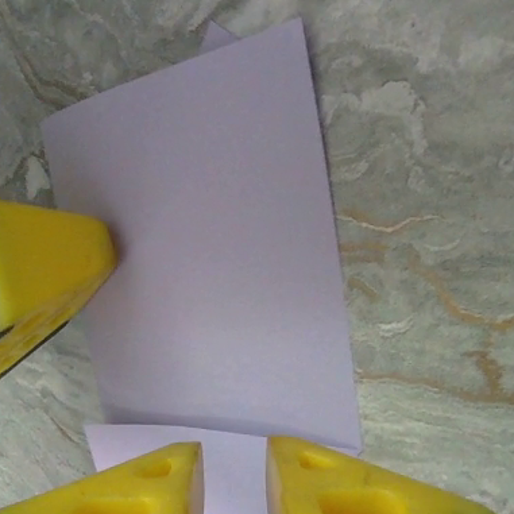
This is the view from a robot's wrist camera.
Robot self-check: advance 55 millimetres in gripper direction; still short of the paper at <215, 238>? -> Yes.
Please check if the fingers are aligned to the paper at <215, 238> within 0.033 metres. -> Yes.
